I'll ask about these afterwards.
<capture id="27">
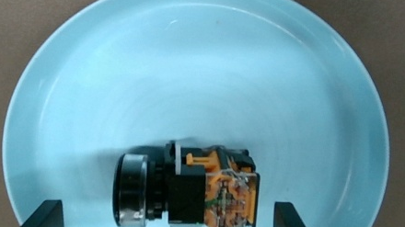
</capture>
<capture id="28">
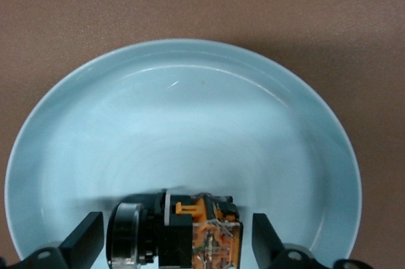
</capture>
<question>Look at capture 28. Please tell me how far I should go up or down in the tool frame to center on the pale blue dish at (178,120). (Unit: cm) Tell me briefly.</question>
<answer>6.9 cm up relative to the gripper axis.</answer>
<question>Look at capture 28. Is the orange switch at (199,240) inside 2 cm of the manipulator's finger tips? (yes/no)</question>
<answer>No.</answer>
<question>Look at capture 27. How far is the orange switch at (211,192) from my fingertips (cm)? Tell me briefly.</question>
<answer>Something like 2.4 cm.</answer>
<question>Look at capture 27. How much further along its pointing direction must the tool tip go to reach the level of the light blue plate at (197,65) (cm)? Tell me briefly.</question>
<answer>1.9 cm.</answer>
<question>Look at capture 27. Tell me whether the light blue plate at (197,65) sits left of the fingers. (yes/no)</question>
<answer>No.</answer>
